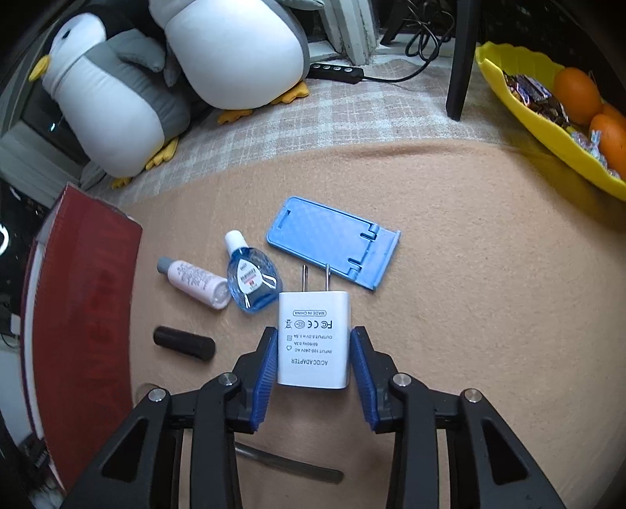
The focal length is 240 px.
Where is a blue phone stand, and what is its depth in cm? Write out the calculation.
Pixel: (333, 241)
Opposite edges: (319, 267), (344, 211)
Apparent size = √((344 - 319)² + (267 - 211)²) = 61 px
Real size ≈ 3.8 cm
Distance = focal length · real size / apparent size = 240 · 3.8 / 61 = 15.0 cm
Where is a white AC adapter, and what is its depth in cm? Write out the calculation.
Pixel: (314, 339)
Opposite edges: (278, 325), (350, 327)
Apparent size = √((350 - 278)² + (327 - 325)²) = 72 px
Real size ≈ 3.4 cm
Distance = focal length · real size / apparent size = 240 · 3.4 / 72 = 11.3 cm
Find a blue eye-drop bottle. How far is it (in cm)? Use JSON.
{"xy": [250, 280], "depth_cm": 13.4}
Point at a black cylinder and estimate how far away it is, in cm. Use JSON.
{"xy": [184, 343], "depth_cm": 13.8}
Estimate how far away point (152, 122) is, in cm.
19.0
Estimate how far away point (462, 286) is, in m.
0.118
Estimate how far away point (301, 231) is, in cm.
14.8
